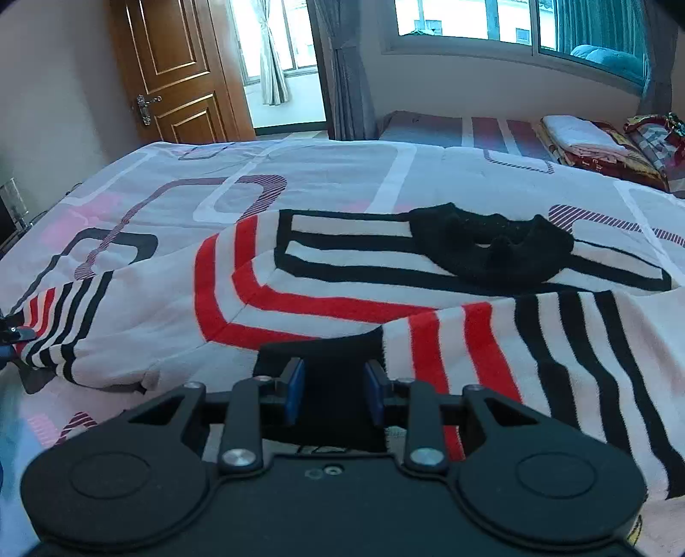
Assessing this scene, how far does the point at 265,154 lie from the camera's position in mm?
484

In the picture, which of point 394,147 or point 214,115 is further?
point 214,115

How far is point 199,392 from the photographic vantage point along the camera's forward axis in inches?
3.38

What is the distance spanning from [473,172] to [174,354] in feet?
1.248

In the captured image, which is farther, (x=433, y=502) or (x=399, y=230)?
(x=399, y=230)

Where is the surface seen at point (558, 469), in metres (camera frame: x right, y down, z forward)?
(0.045, 0.036, 0.047)

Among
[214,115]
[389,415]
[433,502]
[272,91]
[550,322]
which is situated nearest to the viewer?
[433,502]

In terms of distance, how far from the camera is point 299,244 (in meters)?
0.276

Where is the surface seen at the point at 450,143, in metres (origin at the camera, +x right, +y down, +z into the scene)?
(0.475, -0.649, 1.203)

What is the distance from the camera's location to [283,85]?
2.969 metres

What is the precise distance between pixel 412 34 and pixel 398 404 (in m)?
1.979

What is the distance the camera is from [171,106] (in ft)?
4.792

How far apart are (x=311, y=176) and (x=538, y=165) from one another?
328 millimetres

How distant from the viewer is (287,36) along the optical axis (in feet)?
8.683

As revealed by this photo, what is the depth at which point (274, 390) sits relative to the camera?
0.100 m

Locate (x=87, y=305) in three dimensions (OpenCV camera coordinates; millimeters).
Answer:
(-272, 11, 269)

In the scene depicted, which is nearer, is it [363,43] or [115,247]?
[115,247]

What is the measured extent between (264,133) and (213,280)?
3.525m

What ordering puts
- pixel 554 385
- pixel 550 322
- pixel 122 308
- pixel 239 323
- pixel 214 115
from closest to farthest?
pixel 554 385 → pixel 550 322 → pixel 239 323 → pixel 122 308 → pixel 214 115

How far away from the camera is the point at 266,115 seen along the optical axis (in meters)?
3.184

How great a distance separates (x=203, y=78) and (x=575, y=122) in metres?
2.137

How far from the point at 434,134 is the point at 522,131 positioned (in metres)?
0.514

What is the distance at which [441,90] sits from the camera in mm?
1447
